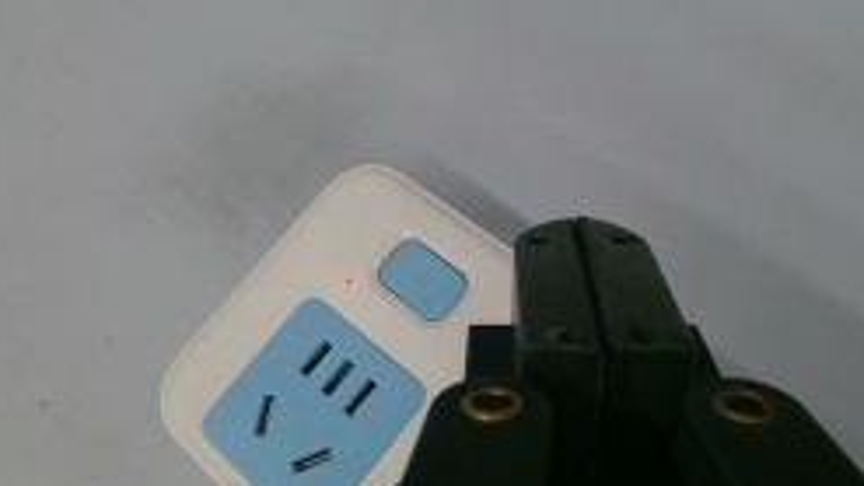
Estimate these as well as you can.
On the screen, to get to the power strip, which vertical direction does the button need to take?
down
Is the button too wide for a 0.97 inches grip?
No.
